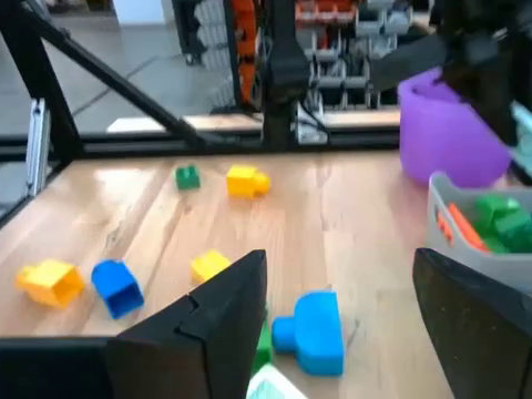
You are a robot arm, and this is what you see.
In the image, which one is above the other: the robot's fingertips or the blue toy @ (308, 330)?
the robot's fingertips
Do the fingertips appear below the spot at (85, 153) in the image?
yes
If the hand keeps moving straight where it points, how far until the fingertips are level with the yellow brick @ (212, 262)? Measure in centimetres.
23.1cm
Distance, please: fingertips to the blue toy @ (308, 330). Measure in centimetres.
20.4cm
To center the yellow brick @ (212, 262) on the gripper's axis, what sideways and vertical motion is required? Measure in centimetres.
10.7cm left and 13.5cm down
